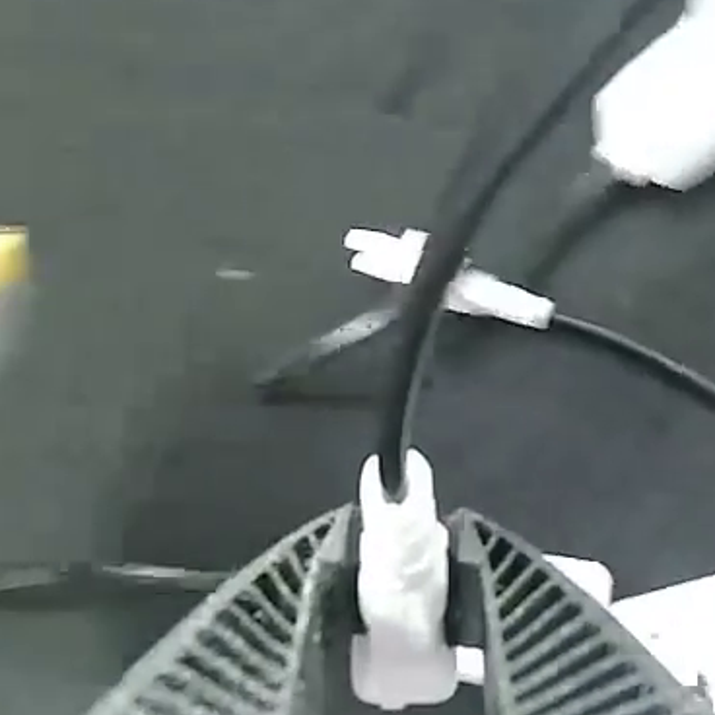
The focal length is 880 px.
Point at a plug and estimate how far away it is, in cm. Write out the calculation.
Pixel: (401, 655)
Edge pixels: (357, 582), (446, 577)
Span in the image = √((446 - 357)² + (582 - 577)²) = 89 px
Real span ≈ 1.2 cm
Depth = focal length × real span / span in the image = 880 × 1.2 / 89 = 11.9 cm
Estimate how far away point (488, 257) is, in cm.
26.3
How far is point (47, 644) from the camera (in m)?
0.235
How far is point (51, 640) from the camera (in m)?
0.236
